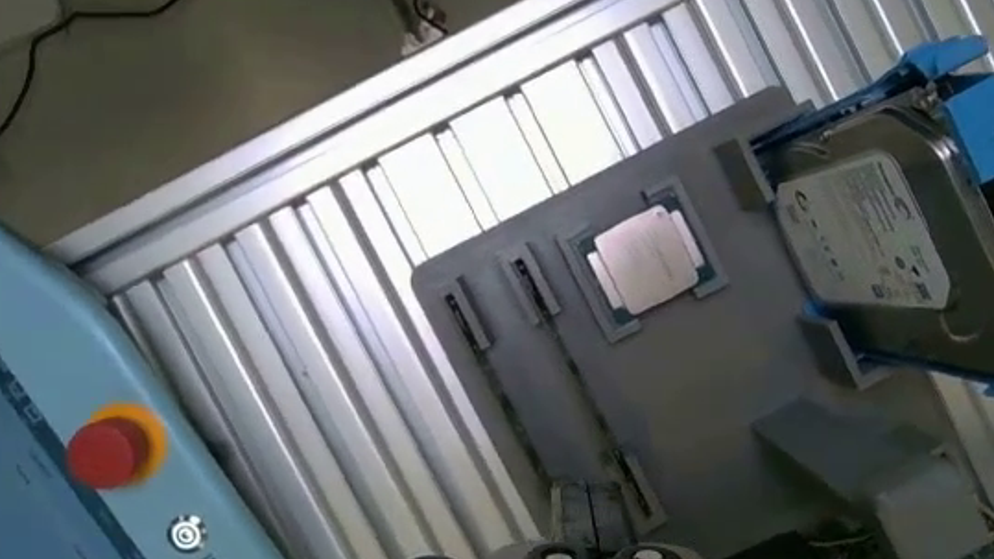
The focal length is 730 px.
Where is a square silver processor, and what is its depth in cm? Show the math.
Location: (648, 261)
Endpoints: (600, 284), (690, 239)
Span in pixels = √((690 − 600)² + (284 − 239)²) = 101 px
Real span ≈ 4.8 cm
Distance = focal length × real span ÷ span in pixels = 730 × 4.8 ÷ 101 = 34.7 cm
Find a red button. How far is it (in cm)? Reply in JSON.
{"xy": [107, 447], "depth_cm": 30.2}
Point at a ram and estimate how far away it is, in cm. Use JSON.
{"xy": [585, 386], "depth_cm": 35.4}
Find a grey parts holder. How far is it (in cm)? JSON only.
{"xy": [718, 362], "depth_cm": 35.7}
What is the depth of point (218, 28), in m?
1.187
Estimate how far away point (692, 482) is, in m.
0.357
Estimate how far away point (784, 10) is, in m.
0.364
